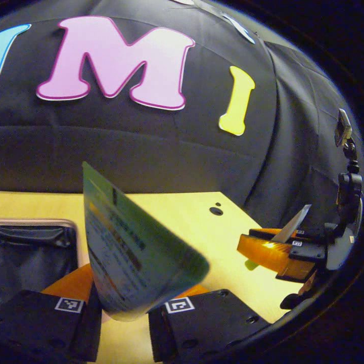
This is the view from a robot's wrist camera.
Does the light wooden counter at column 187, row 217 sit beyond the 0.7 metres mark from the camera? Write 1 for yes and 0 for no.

0

